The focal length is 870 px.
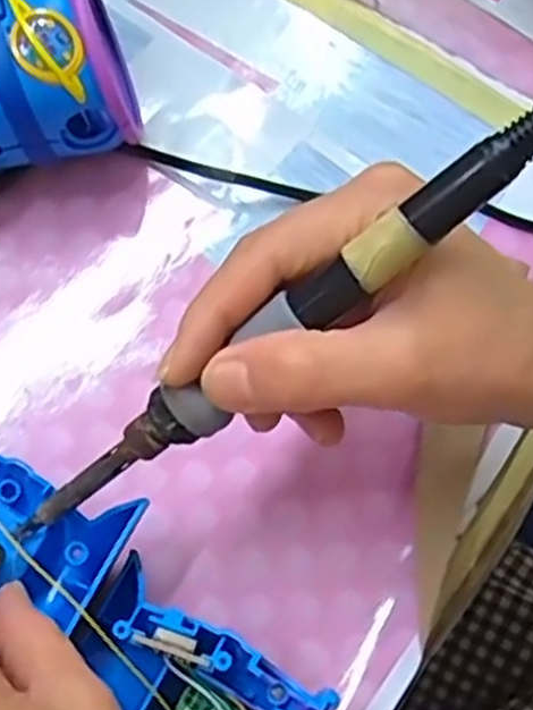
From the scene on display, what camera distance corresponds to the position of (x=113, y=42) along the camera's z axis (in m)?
0.371

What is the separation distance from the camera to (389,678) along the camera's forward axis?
0.950ft

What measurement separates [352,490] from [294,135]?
0.155 metres

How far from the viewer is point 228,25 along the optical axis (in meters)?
0.397

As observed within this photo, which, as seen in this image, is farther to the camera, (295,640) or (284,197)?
(284,197)

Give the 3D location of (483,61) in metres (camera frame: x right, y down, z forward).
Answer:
(0.098, -0.132, 0.396)

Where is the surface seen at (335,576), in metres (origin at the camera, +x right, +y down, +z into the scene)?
(0.024, 0.079, 0.311)

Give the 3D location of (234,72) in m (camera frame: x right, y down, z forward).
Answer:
(-0.014, -0.124, 0.384)

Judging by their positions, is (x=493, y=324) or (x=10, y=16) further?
(x=10, y=16)

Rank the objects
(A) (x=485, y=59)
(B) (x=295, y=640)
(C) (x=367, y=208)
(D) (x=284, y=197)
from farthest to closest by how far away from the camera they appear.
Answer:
(A) (x=485, y=59)
(D) (x=284, y=197)
(B) (x=295, y=640)
(C) (x=367, y=208)

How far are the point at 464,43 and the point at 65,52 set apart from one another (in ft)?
0.617

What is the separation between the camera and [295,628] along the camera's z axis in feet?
0.997

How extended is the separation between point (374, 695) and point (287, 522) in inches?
2.55

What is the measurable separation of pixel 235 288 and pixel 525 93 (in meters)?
0.219

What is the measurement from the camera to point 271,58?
0.392m

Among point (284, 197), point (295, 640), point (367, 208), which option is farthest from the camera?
point (284, 197)

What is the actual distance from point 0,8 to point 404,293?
18.3 centimetres

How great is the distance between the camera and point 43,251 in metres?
0.349

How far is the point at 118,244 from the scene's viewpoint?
35.2 cm

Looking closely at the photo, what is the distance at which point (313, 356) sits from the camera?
220 millimetres

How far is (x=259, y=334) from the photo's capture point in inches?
9.24

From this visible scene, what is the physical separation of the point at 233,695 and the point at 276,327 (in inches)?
4.71

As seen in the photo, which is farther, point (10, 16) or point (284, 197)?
point (284, 197)
